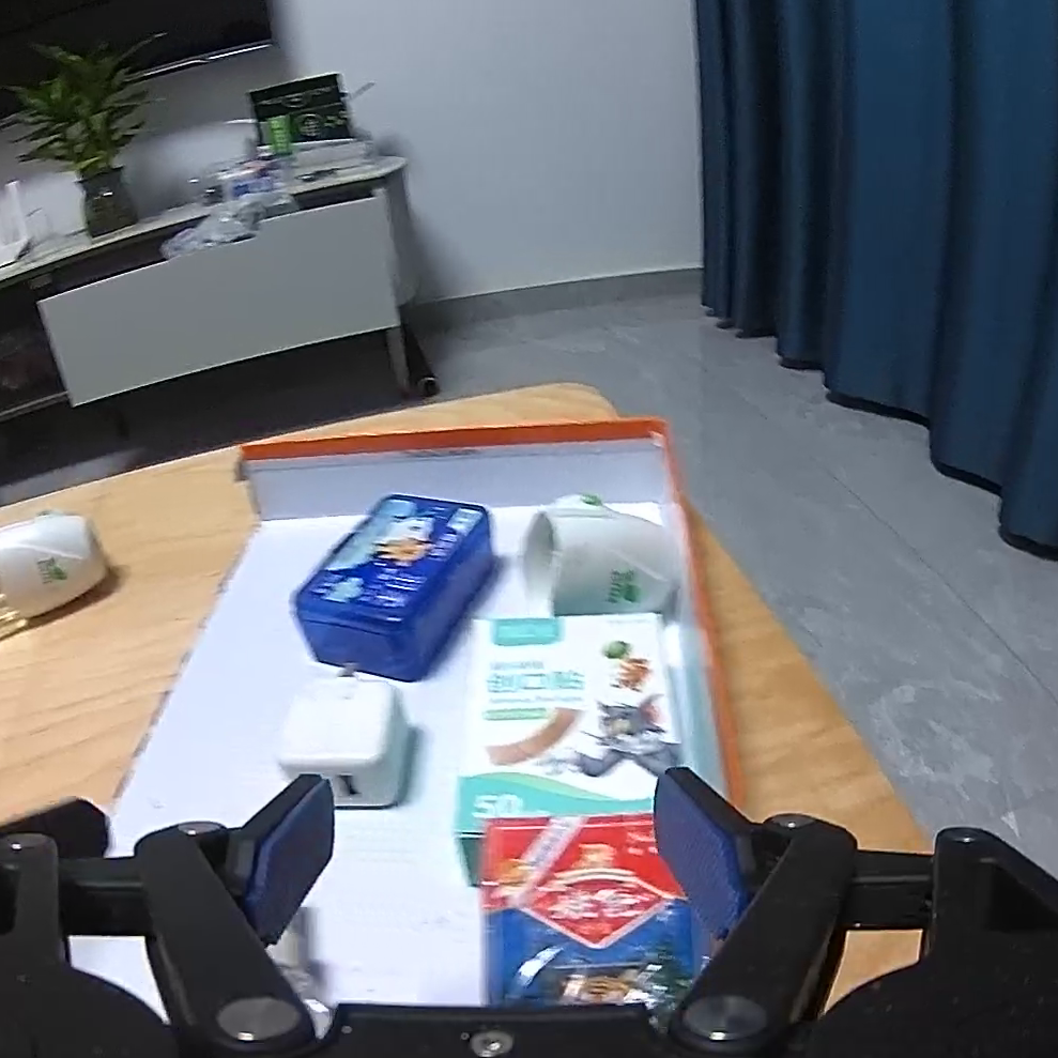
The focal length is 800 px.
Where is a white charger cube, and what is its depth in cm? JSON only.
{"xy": [343, 740], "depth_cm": 26.1}
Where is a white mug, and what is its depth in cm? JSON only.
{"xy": [600, 558], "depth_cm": 30.6}
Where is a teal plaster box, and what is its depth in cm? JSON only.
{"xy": [573, 714], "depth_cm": 25.7}
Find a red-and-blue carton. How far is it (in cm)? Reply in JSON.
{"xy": [584, 917], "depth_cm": 18.3}
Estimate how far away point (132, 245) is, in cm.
120.5
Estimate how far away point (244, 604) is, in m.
0.376
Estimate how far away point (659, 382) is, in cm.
145.4
